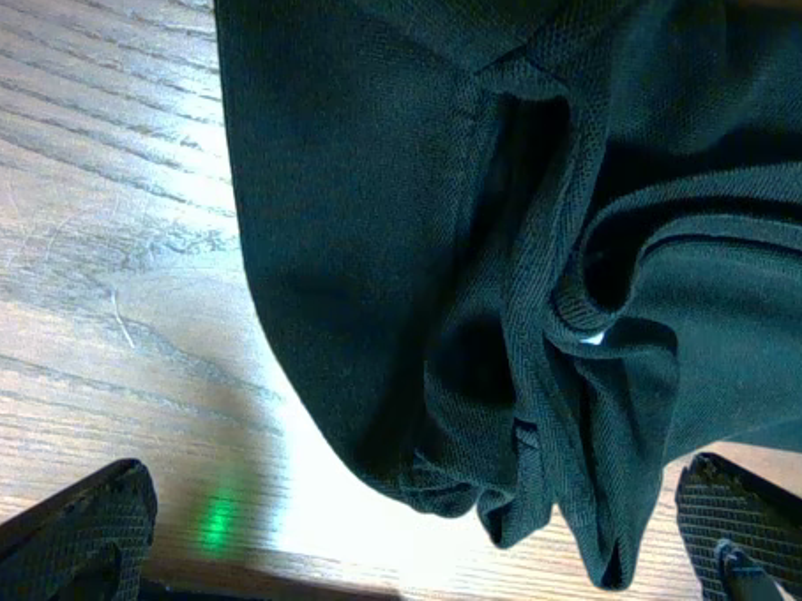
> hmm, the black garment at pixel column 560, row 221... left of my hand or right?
right
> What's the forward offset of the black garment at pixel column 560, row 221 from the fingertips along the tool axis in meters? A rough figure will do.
0.06 metres
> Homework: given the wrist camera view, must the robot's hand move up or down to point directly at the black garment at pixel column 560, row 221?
up
